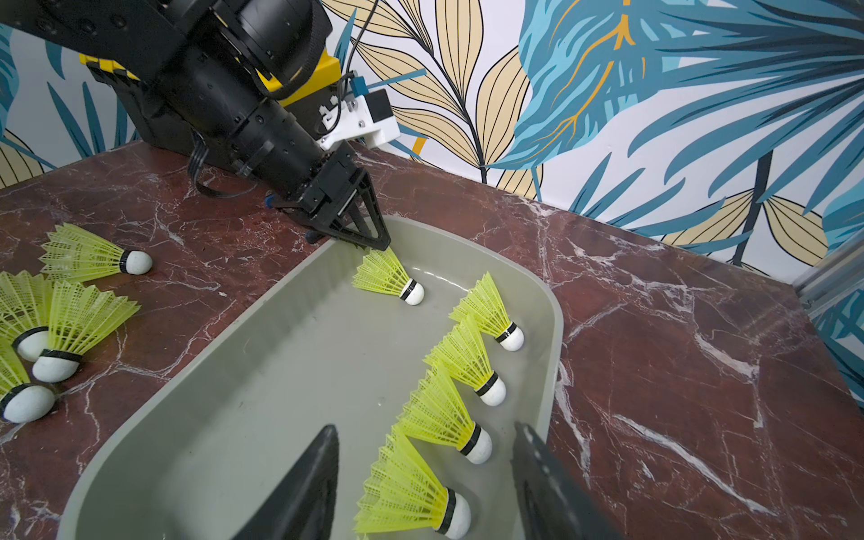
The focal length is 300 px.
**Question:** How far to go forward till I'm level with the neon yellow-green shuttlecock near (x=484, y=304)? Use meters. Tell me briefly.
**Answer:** 0.204 metres more.

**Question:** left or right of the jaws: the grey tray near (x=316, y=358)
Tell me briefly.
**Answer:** I'm going with left.

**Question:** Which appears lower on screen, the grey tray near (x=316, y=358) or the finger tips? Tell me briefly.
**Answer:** In the image, the finger tips appear lower than the grey tray near (x=316, y=358).

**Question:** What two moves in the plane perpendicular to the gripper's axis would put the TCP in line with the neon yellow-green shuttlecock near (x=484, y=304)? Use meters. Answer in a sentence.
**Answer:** It's 0.060 metres to the right and 0.086 metres down in the gripper's frame.

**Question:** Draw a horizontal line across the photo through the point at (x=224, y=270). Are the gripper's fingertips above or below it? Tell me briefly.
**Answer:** The gripper's fingertips appear below the point at (x=224, y=270) in the photo.

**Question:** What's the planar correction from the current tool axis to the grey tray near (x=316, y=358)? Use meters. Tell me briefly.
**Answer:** Go 0.112 metres to the left and 0.128 metres down.

